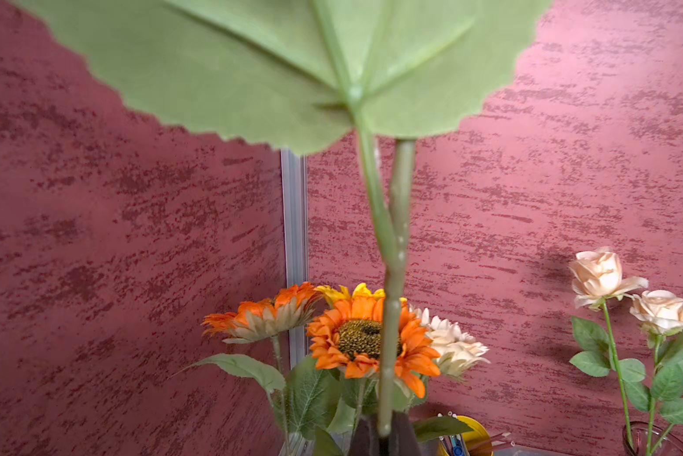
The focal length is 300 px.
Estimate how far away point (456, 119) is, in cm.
7.6
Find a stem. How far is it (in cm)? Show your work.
Pixel: (613, 347)
Opposite edges: (603, 302), (632, 443)
Apparent size = √((632 − 603)² + (443 − 302)²) = 144 px
Real size ≈ 20.7 cm
Distance = focal length × real size / apparent size = 300 × 20.7 / 144 = 43.1 cm
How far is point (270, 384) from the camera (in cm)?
27.1
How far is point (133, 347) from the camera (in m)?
0.245
